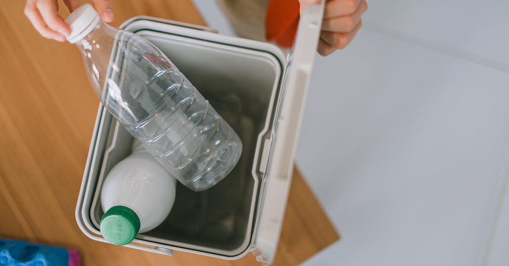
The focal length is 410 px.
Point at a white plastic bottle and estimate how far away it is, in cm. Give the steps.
Location: (135, 197)
Opposite edges: (114, 243), (153, 157)
Apparent span = sqrt((153 - 114)^2 + (243 - 157)^2) = 94 px
Real span ≈ 10.4 cm
Distance from the camera = focal length * real span / apparent span = 410 * 10.4 / 94 = 45.4 cm
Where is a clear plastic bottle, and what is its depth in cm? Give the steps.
Location: (155, 102)
Opposite edges: (71, 13), (224, 175)
Apparent span = sqrt((224 - 71)^2 + (175 - 13)^2) = 223 px
Real span ≈ 28.7 cm
Distance from the camera = focal length * real span / apparent span = 410 * 28.7 / 223 = 52.8 cm
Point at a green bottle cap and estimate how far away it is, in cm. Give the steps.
Location: (119, 225)
Opposite edges: (109, 242), (130, 209)
Apparent span = sqrt((130 - 109)^2 + (242 - 209)^2) = 39 px
Real span ≈ 3.8 cm
Distance from the camera = focal length * real span / apparent span = 410 * 3.8 / 39 = 39.9 cm
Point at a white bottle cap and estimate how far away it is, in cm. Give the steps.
Location: (82, 22)
Opposite edges: (68, 41), (91, 6)
Apparent span = sqrt((91 - 68)^2 + (41 - 6)^2) = 42 px
Real span ≈ 3.9 cm
Distance from the camera = focal length * real span / apparent span = 410 * 3.9 / 42 = 38.1 cm
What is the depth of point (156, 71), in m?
0.518
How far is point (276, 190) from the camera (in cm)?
31.9
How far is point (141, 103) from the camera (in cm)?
51.9
